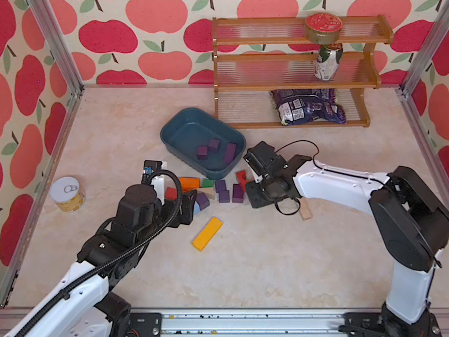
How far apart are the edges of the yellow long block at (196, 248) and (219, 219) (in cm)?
9.1
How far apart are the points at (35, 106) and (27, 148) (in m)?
0.154
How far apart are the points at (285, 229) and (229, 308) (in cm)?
23.6
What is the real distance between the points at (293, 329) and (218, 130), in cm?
56.4
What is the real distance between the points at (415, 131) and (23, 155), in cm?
117.4
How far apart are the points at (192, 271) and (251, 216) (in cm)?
20.8
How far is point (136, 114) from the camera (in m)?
1.157
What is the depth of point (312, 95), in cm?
112.4
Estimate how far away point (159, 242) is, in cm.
88.6
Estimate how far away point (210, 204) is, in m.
0.946
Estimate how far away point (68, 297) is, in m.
0.509
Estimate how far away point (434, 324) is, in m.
0.766
